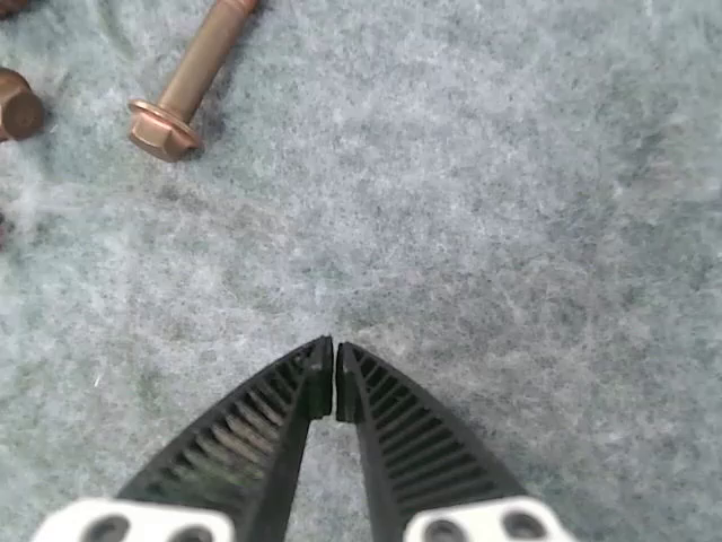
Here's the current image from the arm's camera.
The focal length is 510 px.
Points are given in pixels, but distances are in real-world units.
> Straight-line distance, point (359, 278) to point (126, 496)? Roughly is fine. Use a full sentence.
The distance from point (359, 278) to point (126, 496) is 9 centimetres.
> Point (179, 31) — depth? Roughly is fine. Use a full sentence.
From the viewpoint of this photo, point (179, 31) is 17 centimetres away.
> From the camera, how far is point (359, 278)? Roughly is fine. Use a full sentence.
The depth at point (359, 278) is 16 centimetres.
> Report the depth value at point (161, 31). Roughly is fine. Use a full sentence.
Measured from the camera, point (161, 31) is 17 centimetres away.
